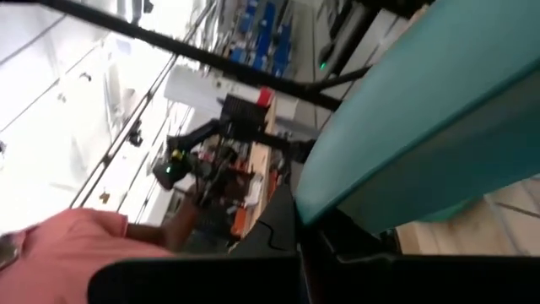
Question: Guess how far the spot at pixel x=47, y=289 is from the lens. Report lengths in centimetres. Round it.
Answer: 51 cm.

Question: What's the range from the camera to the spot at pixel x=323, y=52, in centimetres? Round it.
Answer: 124 cm.

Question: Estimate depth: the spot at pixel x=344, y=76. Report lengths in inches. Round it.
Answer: 31 in.

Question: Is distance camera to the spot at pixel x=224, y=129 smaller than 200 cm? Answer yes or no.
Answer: Yes.

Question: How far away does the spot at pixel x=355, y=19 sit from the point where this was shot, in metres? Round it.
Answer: 1.05 m.

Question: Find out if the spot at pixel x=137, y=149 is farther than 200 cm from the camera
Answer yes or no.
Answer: Yes.

